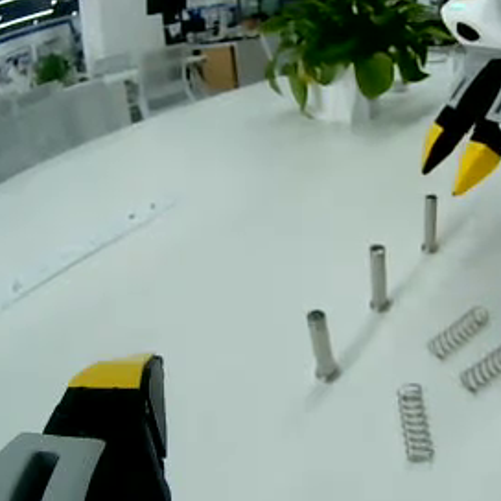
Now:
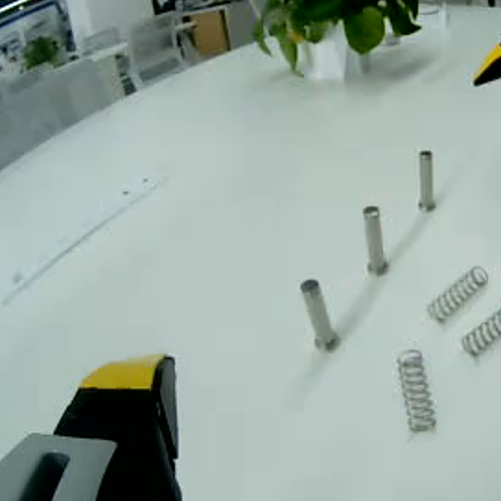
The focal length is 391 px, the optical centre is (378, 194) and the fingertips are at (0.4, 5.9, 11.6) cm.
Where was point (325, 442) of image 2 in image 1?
[322, 469]
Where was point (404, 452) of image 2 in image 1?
[400, 482]
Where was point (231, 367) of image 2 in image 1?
[230, 390]
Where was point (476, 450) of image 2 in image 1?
[473, 481]
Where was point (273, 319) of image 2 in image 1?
[275, 347]
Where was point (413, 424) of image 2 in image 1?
[411, 454]
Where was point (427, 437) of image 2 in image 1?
[425, 467]
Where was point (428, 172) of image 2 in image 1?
[432, 215]
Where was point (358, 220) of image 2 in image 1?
[363, 257]
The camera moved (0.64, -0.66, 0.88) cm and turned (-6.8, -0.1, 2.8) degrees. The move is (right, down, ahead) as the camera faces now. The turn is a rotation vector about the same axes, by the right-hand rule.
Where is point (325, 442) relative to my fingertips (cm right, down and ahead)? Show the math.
Same point in image 1: (322, 469)
Lens distortion: too large to triangulate
Estimated depth ≈ 19.1 cm
Right of the camera ≈ -3.1 cm
Down from the camera ≈ 14.4 cm
From the fingertips = (right, down, depth) − fingertips = (-3.1, 14.4, 19.1) − (0.4, 5.9, 11.6) = (-3.5, 8.5, 7.5) cm
Between the fingers? no
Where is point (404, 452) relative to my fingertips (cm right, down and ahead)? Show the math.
Same point in image 1: (400, 482)
Lens distortion: too large to triangulate
Estimated depth ≈ 18.4 cm
Right of the camera ≈ 1.5 cm
Down from the camera ≈ 14.5 cm
From the fingertips = (right, down, depth) − fingertips = (1.5, 14.5, 18.4) − (0.4, 5.9, 11.6) = (1.1, 8.6, 6.8) cm
Between the fingers? no
